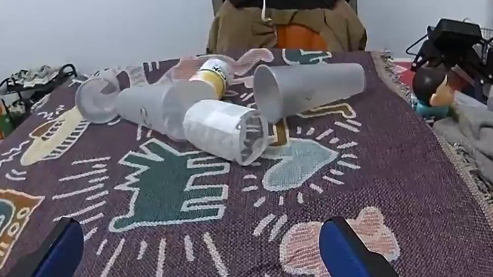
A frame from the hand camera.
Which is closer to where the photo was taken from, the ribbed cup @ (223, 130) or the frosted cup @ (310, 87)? The ribbed cup.
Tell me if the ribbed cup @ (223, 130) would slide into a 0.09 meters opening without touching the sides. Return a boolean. True
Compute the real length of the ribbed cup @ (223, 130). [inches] 4.5 inches.
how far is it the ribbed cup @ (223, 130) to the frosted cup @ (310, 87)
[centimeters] 16.0 centimeters.
